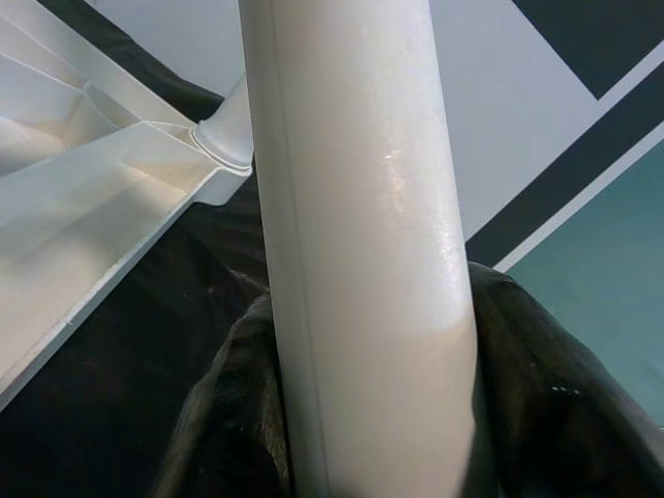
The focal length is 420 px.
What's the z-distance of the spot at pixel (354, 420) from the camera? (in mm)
approx. 62 millimetres
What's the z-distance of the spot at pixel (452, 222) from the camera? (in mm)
approx. 71 millimetres
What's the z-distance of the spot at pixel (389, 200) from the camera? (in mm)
approx. 65 millimetres
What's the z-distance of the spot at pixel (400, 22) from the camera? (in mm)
approx. 68 millimetres
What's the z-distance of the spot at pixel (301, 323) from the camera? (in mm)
approx. 65 millimetres
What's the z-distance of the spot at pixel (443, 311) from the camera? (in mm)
approx. 65 millimetres
